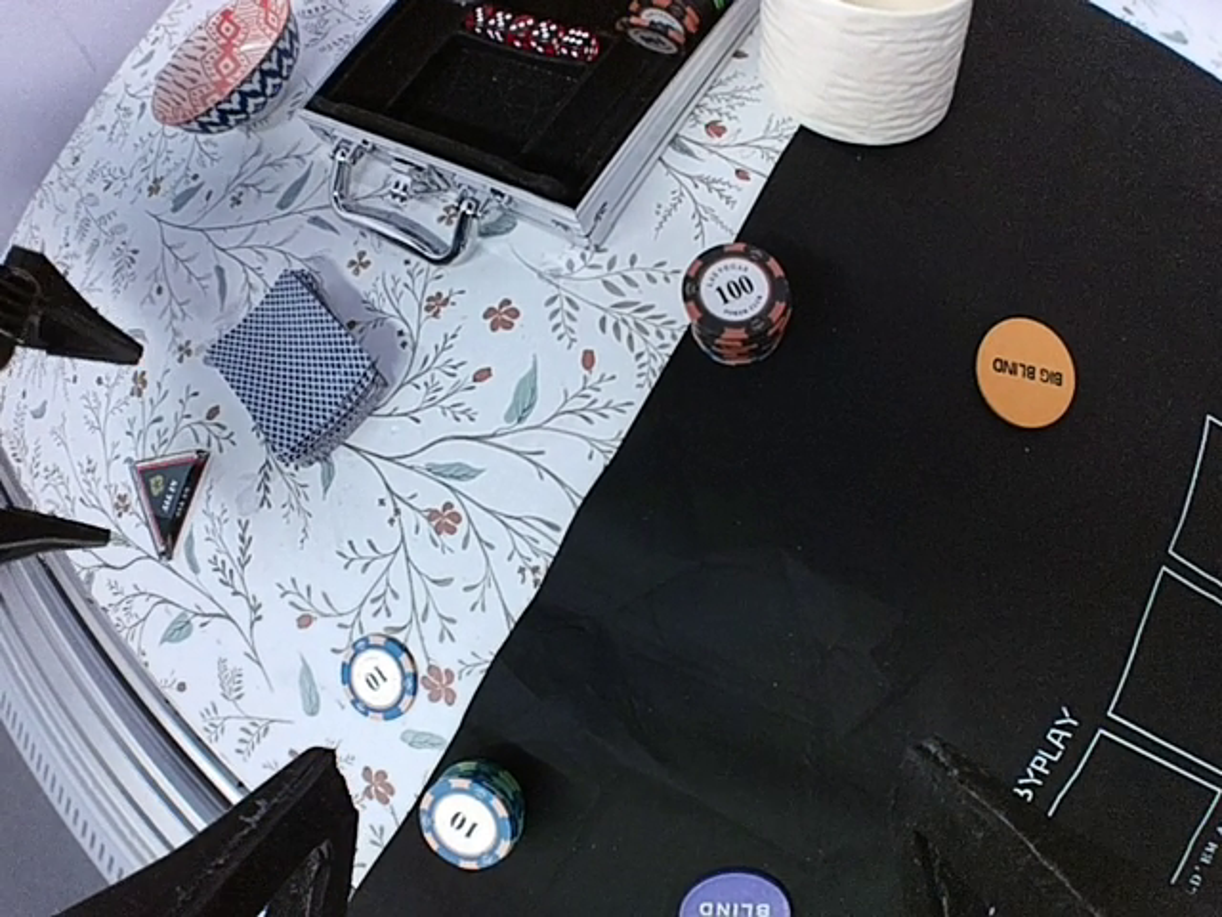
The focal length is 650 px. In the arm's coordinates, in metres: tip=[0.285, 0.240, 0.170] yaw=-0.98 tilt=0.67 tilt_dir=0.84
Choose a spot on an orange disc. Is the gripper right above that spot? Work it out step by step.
Orange disc: at (1024, 363)
Spot straight below the gripper: (697, 667)
Gap right in the image ≈ 0.149 m
Gap up in the image ≈ 0.116 m
Image right, in the arm's axes = (cos(yaw), sin(yaw)) = (cos(-0.98), sin(-0.98)) = (0.557, -0.830)
Image up, in the arm's axes = (-sin(yaw), cos(yaw)) = (0.830, 0.557)
Move = gap right · image right + gap up · image up = 0.149 · (0.557, -0.830) + 0.116 · (0.830, 0.557) = (0.179, -0.059) m
Goal = tip + move = (0.285, 0.240) + (0.179, -0.059) = (0.464, 0.181) m
Distance to move = √(0.179² + (-0.059)²) = 0.188 m
Lined up (within 0.02 m)? 0.188 ≥ 0.02, so no
